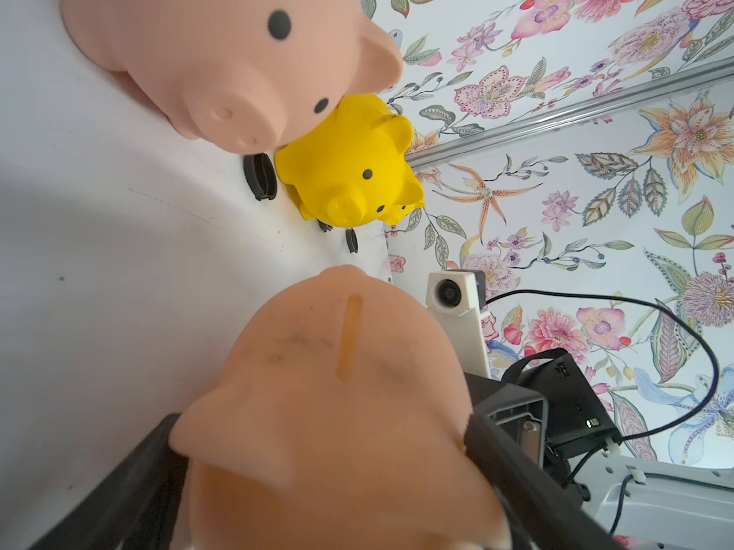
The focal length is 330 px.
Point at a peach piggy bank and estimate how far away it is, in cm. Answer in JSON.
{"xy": [245, 42], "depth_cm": 9.9}
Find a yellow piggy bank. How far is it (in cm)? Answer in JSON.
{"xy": [344, 171], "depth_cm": 24.2}
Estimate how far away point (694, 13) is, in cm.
60.7
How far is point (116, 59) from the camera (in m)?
0.122
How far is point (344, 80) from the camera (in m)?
0.136
